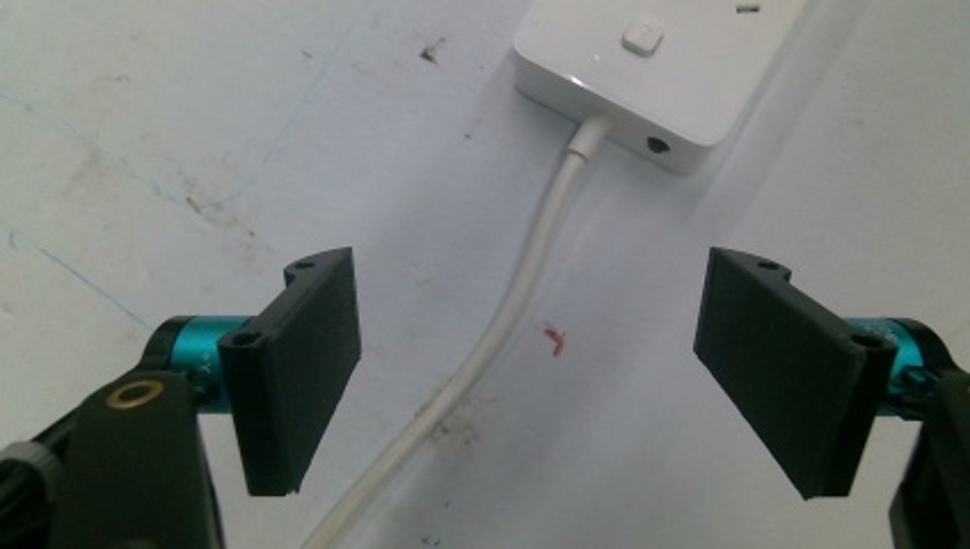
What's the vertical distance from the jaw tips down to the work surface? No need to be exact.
85 mm
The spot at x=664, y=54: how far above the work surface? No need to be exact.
29 mm
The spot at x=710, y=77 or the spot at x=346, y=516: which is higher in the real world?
the spot at x=710, y=77
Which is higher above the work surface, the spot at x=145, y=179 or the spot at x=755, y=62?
the spot at x=755, y=62
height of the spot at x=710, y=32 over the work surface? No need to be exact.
29 mm
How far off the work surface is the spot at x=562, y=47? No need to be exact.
29 mm
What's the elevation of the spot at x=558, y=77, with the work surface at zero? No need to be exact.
28 mm
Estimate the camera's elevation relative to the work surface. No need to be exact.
199 mm
